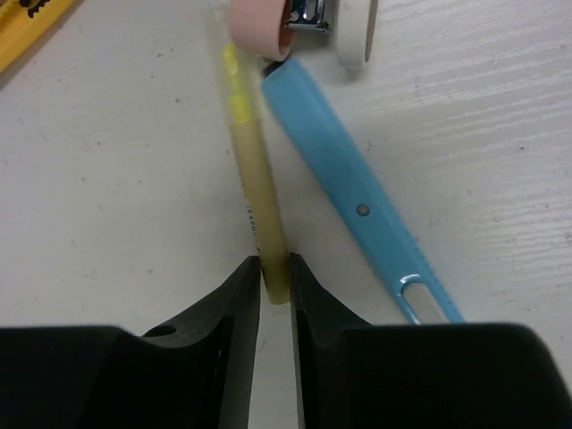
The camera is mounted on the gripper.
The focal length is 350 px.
- How far does the camera sit from the point at (456, 375)? Use a full sentence.
- As far as I can tell, the point at (456, 375) is 1.2 inches from the camera.
- Looking at this photo, what's the depth of the point at (263, 51)? Use a full sentence.
- The estimated depth of the point at (263, 51) from the camera is 4.2 inches.
- What depth does the camera see the point at (265, 349) at? Use a full sentence.
- The photo places the point at (265, 349) at a depth of 6.9 inches.
